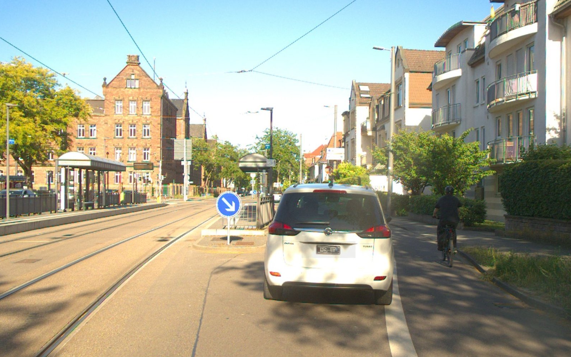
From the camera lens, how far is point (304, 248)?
24.8 ft

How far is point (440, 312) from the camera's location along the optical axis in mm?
7608

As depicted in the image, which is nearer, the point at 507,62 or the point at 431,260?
the point at 431,260

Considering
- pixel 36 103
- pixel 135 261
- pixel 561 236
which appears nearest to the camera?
pixel 135 261

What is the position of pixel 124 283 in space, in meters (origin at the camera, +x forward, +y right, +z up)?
(9.52, -2.64, -1.65)

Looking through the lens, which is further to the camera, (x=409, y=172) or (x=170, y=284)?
(x=409, y=172)

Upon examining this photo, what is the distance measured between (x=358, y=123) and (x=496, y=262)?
5678cm

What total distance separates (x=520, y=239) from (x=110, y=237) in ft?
41.9

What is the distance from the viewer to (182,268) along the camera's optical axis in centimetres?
1132

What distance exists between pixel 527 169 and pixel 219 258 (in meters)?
10.1

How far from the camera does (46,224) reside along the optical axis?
2270 cm

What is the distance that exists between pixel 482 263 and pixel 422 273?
1.87 metres

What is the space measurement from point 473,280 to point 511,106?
19910 mm

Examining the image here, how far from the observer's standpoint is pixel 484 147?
109ft

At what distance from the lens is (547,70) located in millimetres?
24706

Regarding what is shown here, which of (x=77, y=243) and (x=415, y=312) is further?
(x=77, y=243)

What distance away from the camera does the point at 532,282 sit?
9591 millimetres

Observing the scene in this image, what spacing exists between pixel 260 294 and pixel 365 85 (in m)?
62.3

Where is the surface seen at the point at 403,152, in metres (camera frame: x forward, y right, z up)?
(34.42, 7.05, 1.47)

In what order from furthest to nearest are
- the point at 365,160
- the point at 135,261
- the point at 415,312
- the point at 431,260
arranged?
the point at 365,160 > the point at 431,260 > the point at 135,261 > the point at 415,312

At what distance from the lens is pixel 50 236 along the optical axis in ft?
62.2

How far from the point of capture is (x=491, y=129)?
1201 inches

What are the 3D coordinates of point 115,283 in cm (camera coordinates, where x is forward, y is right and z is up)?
(940, -275, -163)
